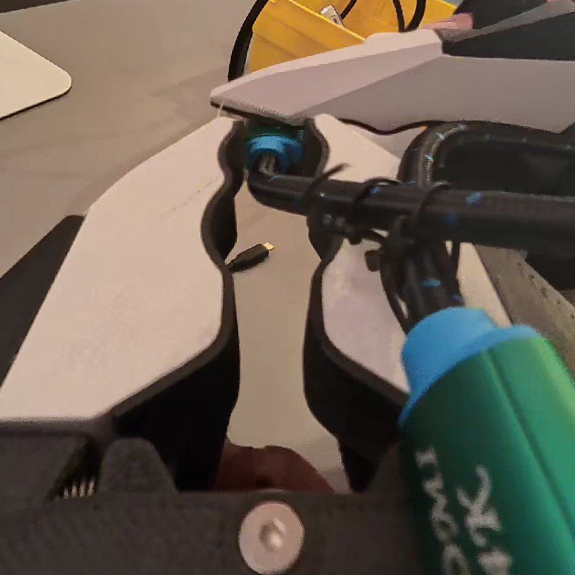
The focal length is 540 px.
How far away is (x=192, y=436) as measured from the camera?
0.263 feet

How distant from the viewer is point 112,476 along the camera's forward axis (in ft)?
0.205

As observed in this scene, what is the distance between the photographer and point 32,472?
2.48 inches

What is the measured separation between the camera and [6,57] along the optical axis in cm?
45.1

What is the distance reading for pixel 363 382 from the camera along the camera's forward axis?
7.1 cm

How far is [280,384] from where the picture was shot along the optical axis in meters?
0.330

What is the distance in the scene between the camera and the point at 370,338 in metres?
0.076
